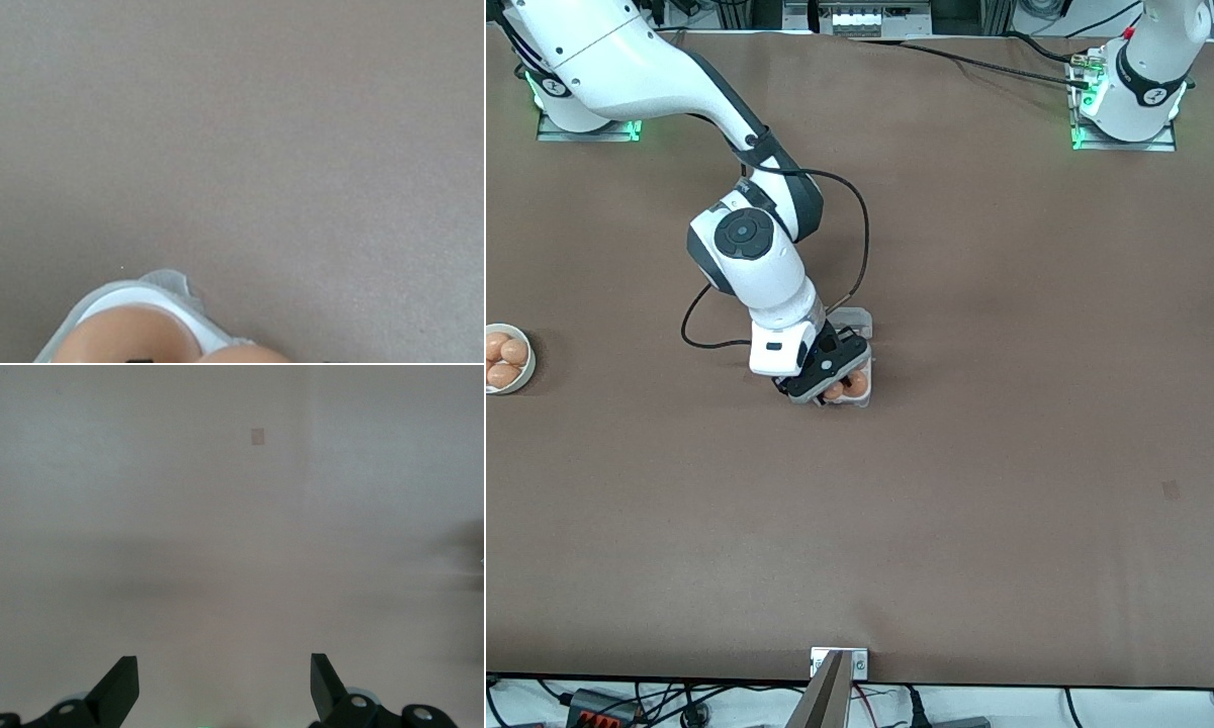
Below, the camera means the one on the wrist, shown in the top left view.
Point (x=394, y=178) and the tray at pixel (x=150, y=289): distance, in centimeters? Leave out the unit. 9.9
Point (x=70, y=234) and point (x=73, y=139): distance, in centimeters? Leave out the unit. 3.8
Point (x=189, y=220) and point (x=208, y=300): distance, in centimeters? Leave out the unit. 3.1
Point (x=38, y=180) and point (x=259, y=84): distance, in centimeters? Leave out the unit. 9.6
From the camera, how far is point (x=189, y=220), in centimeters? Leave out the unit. 23.7
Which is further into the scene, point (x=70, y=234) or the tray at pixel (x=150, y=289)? point (x=70, y=234)
